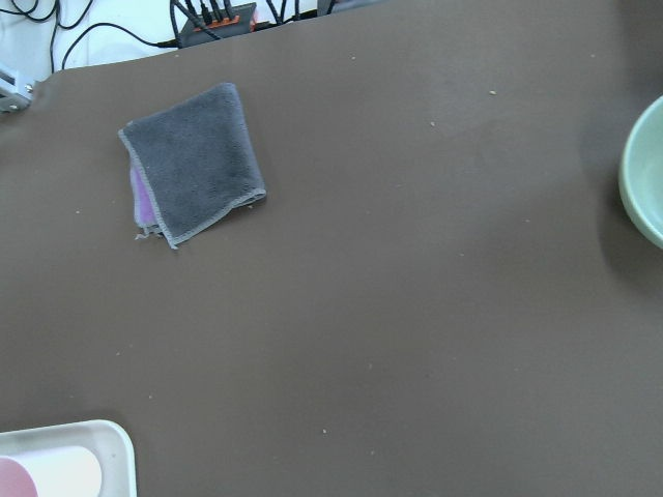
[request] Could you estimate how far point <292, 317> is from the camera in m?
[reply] 0.420 m
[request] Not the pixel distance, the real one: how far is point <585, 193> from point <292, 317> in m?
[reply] 0.263 m
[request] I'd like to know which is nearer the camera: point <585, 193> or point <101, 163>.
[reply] Point <585, 193>
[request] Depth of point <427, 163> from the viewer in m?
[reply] 0.417 m
